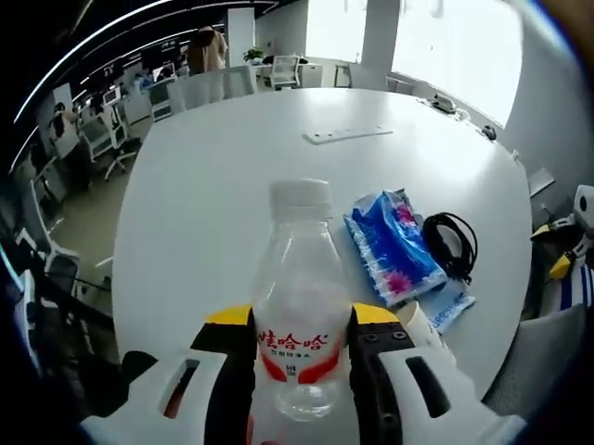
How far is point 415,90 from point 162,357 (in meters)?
3.087

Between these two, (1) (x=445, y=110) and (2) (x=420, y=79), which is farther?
(2) (x=420, y=79)

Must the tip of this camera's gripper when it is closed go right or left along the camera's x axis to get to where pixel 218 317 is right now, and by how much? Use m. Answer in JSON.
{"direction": "left", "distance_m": 0.041}

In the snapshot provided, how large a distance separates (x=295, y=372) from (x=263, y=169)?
1.072ft

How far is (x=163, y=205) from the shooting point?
0.279 metres

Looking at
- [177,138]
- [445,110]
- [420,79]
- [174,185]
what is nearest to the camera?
[174,185]

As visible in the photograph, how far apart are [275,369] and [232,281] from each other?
0.142 metres

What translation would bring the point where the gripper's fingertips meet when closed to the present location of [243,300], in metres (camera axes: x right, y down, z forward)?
(-0.061, 0.035, 0.068)

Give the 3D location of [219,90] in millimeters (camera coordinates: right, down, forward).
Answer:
(-410, -644, 745)

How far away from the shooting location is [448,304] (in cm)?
17.2

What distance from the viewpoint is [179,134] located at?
474 mm

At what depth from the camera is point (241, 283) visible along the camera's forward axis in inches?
8.10

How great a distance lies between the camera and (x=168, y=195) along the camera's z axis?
11.62 inches

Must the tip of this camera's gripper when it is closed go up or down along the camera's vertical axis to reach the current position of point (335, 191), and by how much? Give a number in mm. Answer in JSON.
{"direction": "up", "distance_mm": 99}

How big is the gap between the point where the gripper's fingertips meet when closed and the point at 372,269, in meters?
0.106

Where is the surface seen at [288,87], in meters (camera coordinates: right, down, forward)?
(-0.241, -2.201, 2.690)

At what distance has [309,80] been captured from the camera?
9.011 feet

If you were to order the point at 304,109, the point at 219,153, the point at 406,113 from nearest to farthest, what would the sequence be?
the point at 219,153, the point at 304,109, the point at 406,113

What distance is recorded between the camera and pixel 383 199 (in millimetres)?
239

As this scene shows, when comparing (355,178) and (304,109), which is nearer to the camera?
(355,178)

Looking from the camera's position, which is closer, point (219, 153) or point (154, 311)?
point (154, 311)

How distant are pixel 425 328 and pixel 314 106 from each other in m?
0.720

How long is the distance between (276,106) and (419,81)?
97.74 inches

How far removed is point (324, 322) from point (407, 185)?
345 mm

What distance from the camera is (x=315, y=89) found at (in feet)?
2.830

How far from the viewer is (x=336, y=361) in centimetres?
8.3

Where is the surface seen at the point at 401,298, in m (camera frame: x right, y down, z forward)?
(0.100, 0.079, 0.170)
